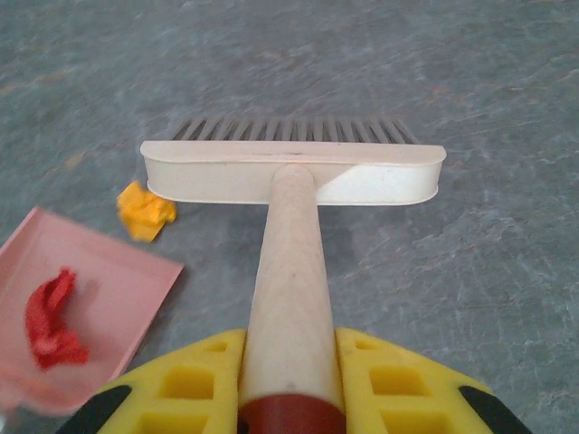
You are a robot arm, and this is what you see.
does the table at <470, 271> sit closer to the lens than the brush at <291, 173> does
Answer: no
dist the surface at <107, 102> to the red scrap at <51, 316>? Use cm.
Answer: I get 20.5 centimeters.
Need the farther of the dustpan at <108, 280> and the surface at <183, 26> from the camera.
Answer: The more distant is the surface at <183, 26>.
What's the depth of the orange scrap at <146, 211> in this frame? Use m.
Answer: Around 0.298 meters.
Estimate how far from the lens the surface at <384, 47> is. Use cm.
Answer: The depth is 37.2 centimeters.
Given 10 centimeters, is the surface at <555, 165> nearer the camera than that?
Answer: no
